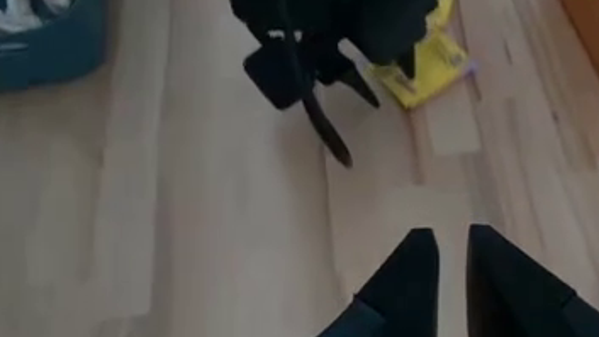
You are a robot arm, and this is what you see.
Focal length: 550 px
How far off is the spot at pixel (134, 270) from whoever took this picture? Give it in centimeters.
Estimated at 44.2 cm.
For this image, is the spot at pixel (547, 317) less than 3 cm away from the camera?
Nope.
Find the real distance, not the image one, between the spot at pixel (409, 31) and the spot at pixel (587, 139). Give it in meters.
Straight line: 0.205 m.
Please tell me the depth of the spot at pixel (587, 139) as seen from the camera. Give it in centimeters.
Estimated at 45.0 cm.
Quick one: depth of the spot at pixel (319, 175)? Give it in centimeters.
Roughly 46.2 cm.
